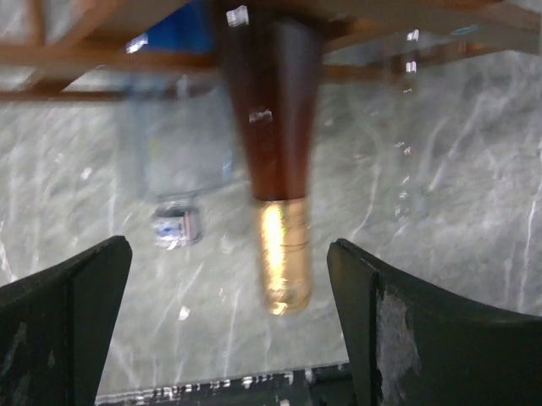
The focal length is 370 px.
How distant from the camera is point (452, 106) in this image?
0.295 meters

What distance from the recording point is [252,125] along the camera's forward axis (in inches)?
6.75

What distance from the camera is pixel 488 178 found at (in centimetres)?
30.2

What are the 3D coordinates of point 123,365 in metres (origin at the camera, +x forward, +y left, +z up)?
(0.355, 0.148, -0.163)

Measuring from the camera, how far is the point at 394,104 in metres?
0.298

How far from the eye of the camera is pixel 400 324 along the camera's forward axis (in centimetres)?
8.5

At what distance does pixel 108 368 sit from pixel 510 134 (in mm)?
416

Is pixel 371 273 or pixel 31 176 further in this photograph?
pixel 31 176

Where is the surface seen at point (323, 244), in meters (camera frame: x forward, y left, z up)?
(0.321, -0.044, -0.035)

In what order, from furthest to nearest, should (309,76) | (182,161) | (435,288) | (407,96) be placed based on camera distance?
(182,161), (407,96), (309,76), (435,288)

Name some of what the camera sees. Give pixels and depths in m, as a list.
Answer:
- wine bottle (275, 126): 0.170 m
- blue label (179, 30): 0.179 m

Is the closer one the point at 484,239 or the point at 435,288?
the point at 435,288

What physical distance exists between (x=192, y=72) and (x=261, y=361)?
0.881 ft

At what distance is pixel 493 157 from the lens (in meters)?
0.299

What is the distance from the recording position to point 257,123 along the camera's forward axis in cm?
17.0

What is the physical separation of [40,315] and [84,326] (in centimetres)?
2.5

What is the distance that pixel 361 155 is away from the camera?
0.306 m

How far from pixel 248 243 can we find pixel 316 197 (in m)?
0.071
